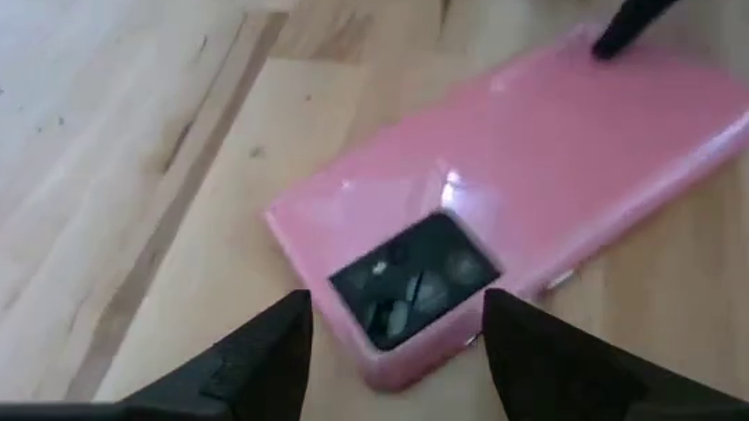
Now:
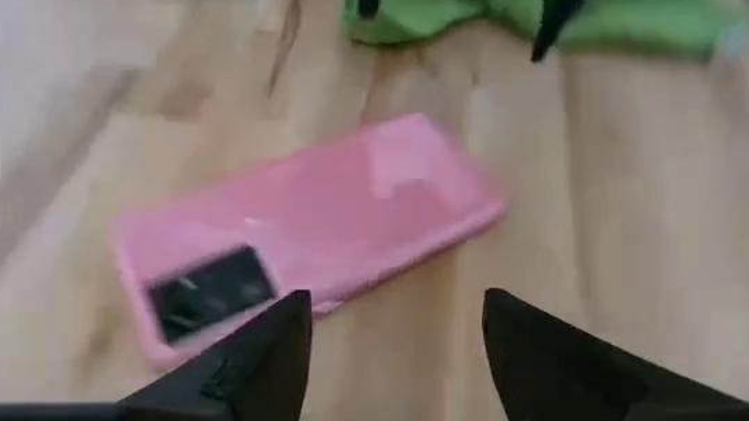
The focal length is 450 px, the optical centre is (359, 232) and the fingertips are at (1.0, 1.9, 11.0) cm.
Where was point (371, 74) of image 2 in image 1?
out of view
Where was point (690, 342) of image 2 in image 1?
out of view
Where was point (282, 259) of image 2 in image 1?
[493, 223]
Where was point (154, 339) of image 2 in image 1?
[356, 340]
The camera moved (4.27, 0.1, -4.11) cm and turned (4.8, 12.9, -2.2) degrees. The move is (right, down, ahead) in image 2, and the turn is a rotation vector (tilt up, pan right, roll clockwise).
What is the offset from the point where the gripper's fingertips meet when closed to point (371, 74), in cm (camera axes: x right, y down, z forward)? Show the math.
In image 1: out of view, so can't triangulate
Estimated depth: about 25.5 cm
Right of the camera = (x - centre x) * depth / focal length = (371 - 359) * 25.5 / 450 = 0.7 cm
Down from the camera = (y - centre y) * depth / focal length = (74 - 232) * 25.5 / 450 = -9.0 cm
From the fingertips = (right, down, depth) - fingertips = (0.7, -9.0, 25.5) - (1.0, 1.9, 11.0) = (-0.3, -10.9, 14.5) cm
Between the fingers? no
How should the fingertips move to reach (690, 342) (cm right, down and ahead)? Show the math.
In image 1: out of view, so can't triangulate
Estimated depth: about 18.4 cm
Right of the camera: about 13.7 cm
Down from the camera: about 4.6 cm
From the fingertips = (right, down, depth) - fingertips = (13.7, 4.6, 18.4) - (1.0, 1.9, 11.0) = (12.7, 2.7, 7.4) cm
Between the fingers? no
